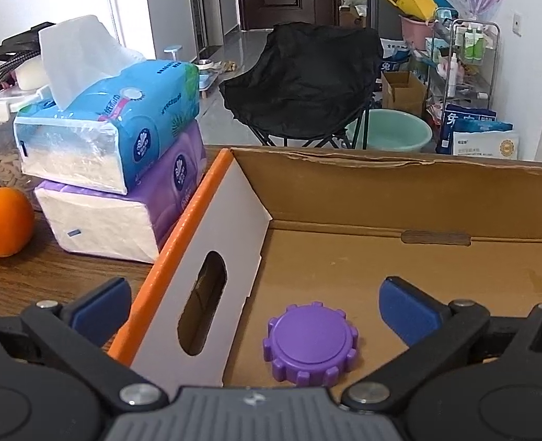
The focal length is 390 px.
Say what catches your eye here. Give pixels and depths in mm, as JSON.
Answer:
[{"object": "purple cap", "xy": [310, 343], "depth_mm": 204}, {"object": "orange", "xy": [1, 222], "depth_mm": 267}]

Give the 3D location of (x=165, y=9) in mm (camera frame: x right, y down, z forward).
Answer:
(-739, -1475, 2402)

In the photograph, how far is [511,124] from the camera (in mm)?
1397

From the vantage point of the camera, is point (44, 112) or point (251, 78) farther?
point (251, 78)

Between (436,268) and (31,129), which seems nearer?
(31,129)

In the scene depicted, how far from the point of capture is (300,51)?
143.2 cm

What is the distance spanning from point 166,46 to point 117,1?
510mm

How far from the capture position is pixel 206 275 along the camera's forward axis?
21.5cm

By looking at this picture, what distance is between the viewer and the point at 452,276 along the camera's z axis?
25.7 cm

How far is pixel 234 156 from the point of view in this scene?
0.276 meters

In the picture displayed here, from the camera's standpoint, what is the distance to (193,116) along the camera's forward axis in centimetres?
32.8

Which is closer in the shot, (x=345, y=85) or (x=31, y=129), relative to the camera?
(x=31, y=129)

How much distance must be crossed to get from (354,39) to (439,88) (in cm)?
65.0

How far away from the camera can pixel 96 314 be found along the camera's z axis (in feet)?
0.361

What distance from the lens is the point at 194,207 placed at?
0.215m

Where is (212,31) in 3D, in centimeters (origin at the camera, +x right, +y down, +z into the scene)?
(-53.8, -176.3, 333.3)

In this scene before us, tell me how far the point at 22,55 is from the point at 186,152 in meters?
0.172

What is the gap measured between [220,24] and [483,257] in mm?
3645
